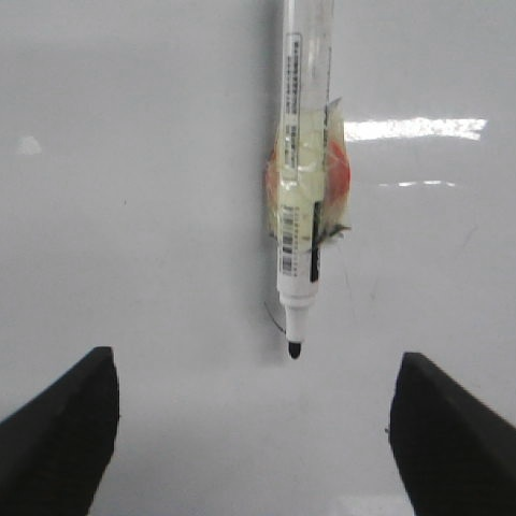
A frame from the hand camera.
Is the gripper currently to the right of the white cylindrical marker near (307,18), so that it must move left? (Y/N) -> N
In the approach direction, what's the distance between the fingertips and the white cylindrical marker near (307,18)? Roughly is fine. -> 3 in
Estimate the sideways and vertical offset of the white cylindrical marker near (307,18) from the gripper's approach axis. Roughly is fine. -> right by 1 in / up by 3 in
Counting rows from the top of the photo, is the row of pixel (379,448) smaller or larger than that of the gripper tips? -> larger
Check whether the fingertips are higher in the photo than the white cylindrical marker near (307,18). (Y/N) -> N
